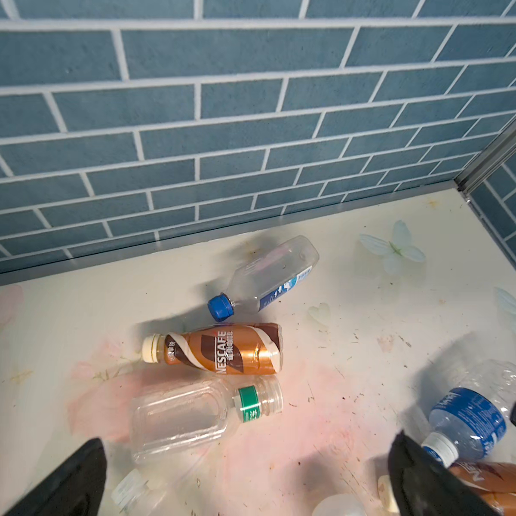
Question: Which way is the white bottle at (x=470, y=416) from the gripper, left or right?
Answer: right

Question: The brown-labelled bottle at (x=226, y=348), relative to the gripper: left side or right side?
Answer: left

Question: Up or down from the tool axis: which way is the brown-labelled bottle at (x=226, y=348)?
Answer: down

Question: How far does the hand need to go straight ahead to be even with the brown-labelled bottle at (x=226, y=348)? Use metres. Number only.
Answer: 0.201

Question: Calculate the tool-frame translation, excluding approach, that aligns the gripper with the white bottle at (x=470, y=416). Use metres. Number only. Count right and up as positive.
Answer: [0.263, -0.191]

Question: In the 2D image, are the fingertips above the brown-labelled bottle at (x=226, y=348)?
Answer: no

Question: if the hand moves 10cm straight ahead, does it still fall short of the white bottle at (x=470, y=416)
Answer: yes

